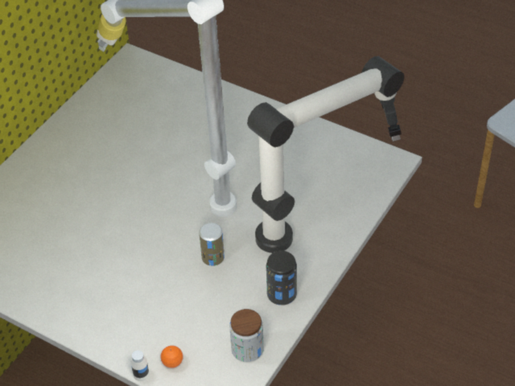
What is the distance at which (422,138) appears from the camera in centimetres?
464.4

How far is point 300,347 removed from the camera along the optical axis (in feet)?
12.910

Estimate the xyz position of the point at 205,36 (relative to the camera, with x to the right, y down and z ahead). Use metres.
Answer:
(-0.132, -0.399, 2.752)

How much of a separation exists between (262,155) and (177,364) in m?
0.598

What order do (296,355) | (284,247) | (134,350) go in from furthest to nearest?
(296,355) > (284,247) > (134,350)

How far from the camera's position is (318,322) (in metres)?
4.010

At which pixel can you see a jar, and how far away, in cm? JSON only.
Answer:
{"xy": [246, 335], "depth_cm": 279.4}

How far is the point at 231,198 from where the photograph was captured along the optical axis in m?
3.238

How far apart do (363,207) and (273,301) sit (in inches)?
17.74

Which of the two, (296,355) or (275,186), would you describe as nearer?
(275,186)

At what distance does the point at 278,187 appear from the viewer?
2962 mm

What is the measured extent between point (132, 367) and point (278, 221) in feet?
1.941

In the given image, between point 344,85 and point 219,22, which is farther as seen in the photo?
point 219,22

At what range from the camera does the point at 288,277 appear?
9.561 feet

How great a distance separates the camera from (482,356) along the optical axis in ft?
12.759

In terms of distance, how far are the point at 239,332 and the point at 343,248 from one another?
49.8 cm

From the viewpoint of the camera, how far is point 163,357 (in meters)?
2.848

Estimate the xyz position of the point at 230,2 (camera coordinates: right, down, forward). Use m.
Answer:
(-0.133, -0.937, 5.315)
